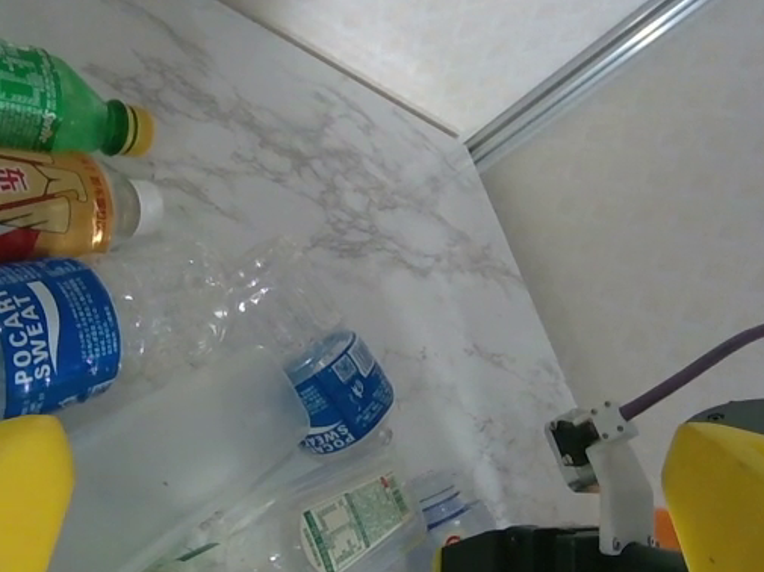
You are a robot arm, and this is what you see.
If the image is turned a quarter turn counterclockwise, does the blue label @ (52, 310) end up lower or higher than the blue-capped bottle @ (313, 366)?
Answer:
Lower.
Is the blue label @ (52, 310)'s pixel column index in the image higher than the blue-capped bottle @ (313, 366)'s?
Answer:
No.
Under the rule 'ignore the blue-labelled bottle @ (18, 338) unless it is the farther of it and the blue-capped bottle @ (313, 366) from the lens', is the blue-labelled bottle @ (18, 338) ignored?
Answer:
Yes.
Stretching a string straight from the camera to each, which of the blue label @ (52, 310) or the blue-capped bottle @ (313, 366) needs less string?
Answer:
The blue label.
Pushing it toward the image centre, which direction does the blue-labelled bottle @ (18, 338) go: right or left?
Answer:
Right.
